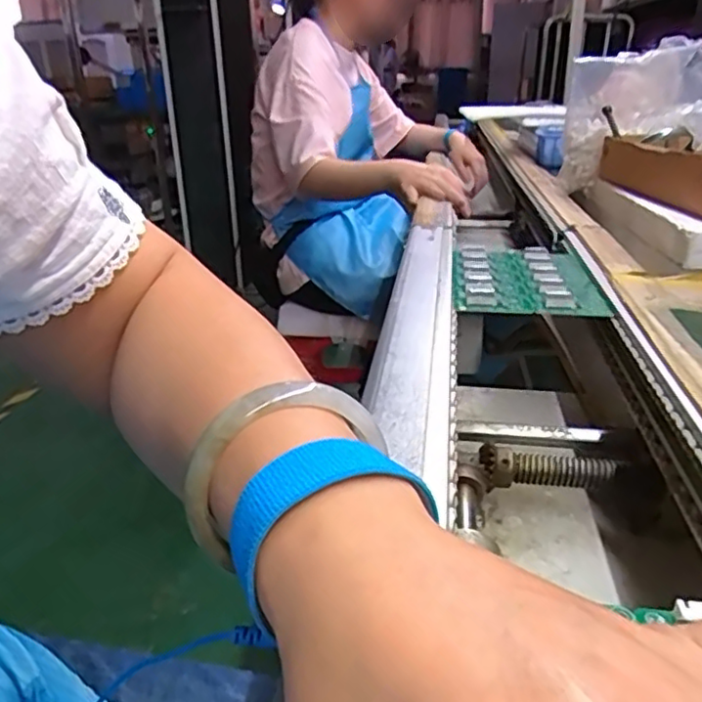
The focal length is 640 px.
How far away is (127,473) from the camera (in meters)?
1.420

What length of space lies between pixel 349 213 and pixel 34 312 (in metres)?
1.321

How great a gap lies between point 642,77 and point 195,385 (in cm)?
108.3

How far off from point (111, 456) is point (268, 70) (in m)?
0.931

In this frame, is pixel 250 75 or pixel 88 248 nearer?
pixel 88 248

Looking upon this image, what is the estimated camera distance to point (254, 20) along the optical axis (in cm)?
263.4

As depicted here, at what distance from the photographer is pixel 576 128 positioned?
1017 millimetres

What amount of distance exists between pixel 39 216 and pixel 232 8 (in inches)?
100.67

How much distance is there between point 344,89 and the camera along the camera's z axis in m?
1.433

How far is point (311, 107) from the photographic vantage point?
1312 millimetres

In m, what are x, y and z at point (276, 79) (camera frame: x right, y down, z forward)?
(-0.161, -0.584, 1.372)

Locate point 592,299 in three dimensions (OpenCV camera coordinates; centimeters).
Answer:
(20.8, -4.4, 54.8)

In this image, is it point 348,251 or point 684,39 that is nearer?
point 684,39

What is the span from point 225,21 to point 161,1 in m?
0.238

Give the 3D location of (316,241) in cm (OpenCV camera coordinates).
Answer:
(-8.0, -25.1, 146.7)

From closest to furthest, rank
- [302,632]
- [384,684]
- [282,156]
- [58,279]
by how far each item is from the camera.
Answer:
[384,684] < [302,632] < [58,279] < [282,156]

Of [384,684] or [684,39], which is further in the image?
[684,39]

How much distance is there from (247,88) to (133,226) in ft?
7.854

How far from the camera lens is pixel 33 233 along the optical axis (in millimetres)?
239

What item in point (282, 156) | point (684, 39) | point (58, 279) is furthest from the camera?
point (282, 156)

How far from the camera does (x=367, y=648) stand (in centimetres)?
12.4

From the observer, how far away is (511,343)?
1.273 metres

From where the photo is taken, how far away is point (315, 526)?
15.6 cm
